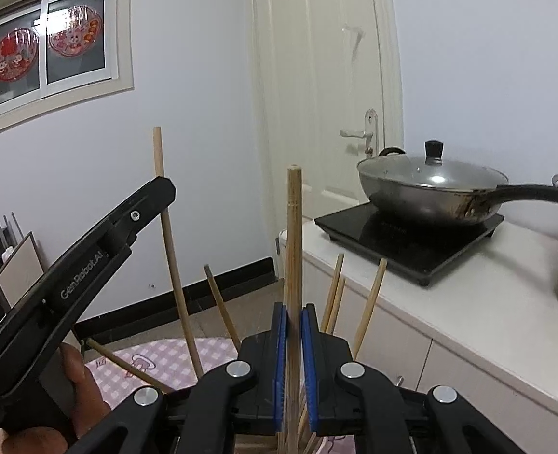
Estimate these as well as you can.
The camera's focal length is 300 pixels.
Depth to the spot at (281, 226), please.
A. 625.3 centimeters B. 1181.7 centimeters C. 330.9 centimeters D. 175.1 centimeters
D

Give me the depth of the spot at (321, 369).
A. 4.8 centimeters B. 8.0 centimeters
B

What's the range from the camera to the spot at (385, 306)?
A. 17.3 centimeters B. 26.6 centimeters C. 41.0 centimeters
C

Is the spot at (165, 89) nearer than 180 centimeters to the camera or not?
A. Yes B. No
A

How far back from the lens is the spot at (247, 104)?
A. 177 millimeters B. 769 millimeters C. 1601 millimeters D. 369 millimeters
C

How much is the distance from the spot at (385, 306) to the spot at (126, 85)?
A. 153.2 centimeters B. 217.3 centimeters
A

